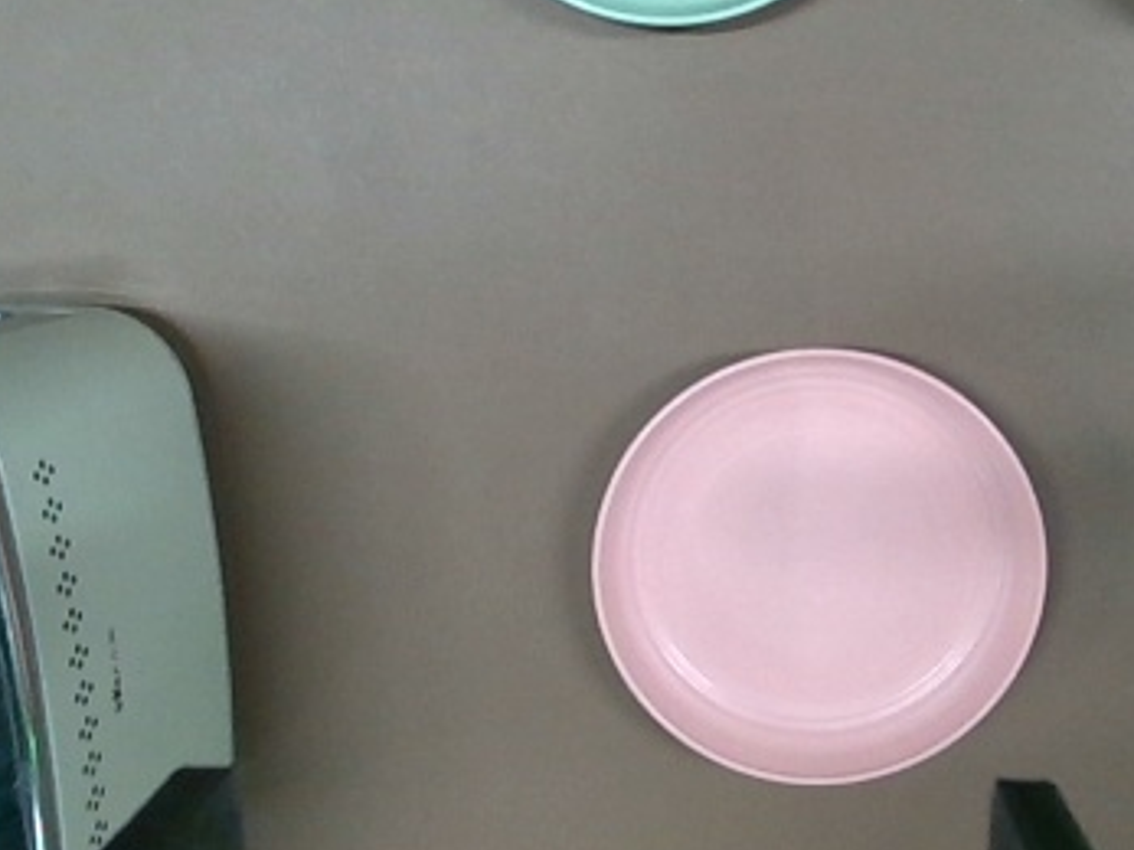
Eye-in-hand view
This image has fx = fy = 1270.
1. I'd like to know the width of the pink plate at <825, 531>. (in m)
Around 0.200 m, I'd say.
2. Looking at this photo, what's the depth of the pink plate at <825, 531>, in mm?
Approximately 578 mm.
